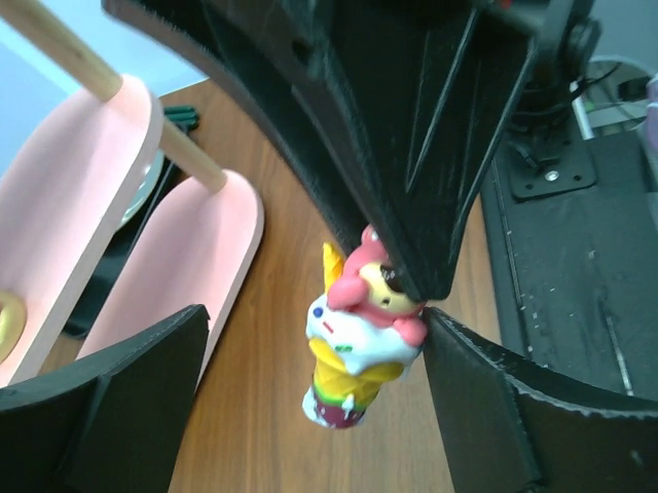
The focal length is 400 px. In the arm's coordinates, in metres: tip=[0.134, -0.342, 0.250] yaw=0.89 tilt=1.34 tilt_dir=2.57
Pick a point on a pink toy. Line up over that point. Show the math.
Pink toy: pixel (368, 292)
Going straight down, the gripper lands at: (437, 393)
Error right in the picture ≈ 0.028 m (as if seen from straight overhead; perspective puts the point's pixel left of the landing spot)
Error up in the picture ≈ -0.001 m
Picture right, in the arm's axes = (cos(yaw), sin(yaw)) = (cos(0.89), sin(0.89)) = (0.629, 0.777)
Picture up, in the arm's axes = (-sin(yaw), cos(yaw)) = (-0.777, 0.629)
Move = error right · picture right + error up · picture up = 0.028 · (0.629, 0.777) + (-0.001) · (-0.777, 0.629) = (0.018, 0.021) m
New position = tip + move = (0.134, -0.342) + (0.018, 0.021) = (0.152, -0.321) m
Length of the move = √(0.018² + 0.021²) = 0.028 m
Lined up to begin with (within 0.02 m)? 0.028 ≥ 0.02, so no
